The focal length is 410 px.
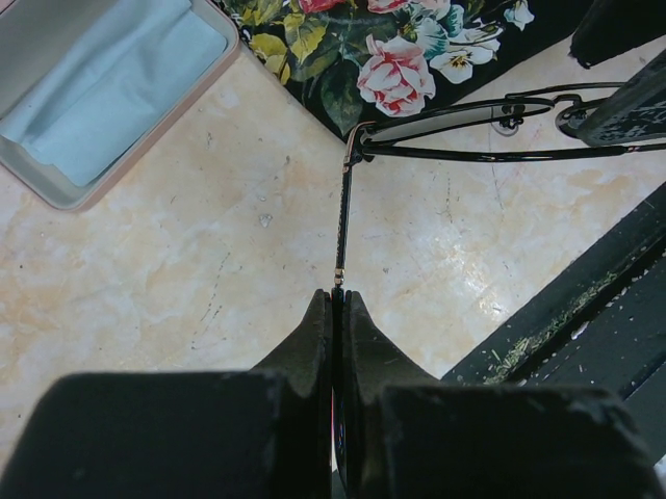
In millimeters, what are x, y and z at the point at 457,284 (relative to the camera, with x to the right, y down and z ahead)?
(85, 25, 292)

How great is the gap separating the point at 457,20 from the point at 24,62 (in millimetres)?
260

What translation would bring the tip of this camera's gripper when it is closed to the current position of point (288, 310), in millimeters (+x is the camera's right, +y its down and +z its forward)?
(-35, 22, 127)

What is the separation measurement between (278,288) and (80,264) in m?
0.13

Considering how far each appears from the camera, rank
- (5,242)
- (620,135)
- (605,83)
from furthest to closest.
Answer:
1. (605,83)
2. (5,242)
3. (620,135)

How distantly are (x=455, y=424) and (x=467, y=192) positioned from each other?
28.1 centimetres

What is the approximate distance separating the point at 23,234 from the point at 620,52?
0.32m

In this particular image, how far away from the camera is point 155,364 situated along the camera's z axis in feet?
0.87

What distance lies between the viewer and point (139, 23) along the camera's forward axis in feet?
0.83

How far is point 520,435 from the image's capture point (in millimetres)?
31

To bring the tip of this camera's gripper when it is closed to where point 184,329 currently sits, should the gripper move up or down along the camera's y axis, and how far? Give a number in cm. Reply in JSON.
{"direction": "down", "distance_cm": 3.3}

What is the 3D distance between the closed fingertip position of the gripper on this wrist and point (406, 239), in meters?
0.15

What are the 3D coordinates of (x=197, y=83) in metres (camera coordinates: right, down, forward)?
(-0.091, -0.108, 0.261)

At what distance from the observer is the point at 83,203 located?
0.25 metres

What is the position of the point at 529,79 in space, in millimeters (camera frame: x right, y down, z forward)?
(142, -128, 301)

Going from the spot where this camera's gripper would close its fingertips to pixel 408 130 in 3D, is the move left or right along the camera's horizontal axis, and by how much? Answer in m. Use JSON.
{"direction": "right", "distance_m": 0.022}

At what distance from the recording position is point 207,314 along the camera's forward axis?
0.27 metres

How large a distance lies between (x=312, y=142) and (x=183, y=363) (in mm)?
171

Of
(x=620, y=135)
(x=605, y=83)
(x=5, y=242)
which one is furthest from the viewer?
(x=605, y=83)

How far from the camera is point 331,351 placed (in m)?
0.09

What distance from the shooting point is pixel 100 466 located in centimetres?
3.0

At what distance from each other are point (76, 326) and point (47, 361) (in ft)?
0.09

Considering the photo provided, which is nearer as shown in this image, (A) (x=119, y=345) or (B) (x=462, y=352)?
(A) (x=119, y=345)

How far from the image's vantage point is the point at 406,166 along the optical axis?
0.29 metres

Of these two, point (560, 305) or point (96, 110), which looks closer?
point (96, 110)

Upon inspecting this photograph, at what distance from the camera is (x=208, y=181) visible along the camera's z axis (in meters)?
0.27

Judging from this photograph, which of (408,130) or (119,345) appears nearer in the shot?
(408,130)
